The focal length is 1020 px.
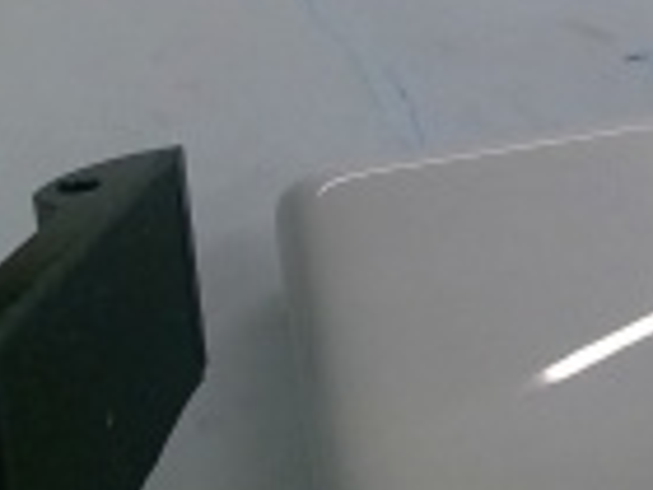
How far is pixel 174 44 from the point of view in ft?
0.479

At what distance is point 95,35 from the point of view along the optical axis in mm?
148

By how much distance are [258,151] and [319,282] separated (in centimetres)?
4.1

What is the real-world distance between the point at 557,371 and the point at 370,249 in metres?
0.022

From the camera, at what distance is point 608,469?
9.2cm

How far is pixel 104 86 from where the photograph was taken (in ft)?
0.473

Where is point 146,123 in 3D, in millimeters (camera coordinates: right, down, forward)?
(-23, -16, 141)

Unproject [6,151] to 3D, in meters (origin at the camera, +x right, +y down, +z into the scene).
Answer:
(-0.041, -0.012, 0.141)

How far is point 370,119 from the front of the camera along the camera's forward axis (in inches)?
5.49

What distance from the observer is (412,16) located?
14.6 cm

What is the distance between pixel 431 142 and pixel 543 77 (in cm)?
1.9

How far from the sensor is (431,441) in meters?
0.094

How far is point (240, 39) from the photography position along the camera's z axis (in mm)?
146

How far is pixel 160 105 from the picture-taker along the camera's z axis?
0.142m

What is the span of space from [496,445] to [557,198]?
27mm

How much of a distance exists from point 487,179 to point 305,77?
1.82 inches

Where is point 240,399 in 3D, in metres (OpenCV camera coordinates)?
(-0.010, 0.018, 0.125)

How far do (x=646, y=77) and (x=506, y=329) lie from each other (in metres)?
0.060
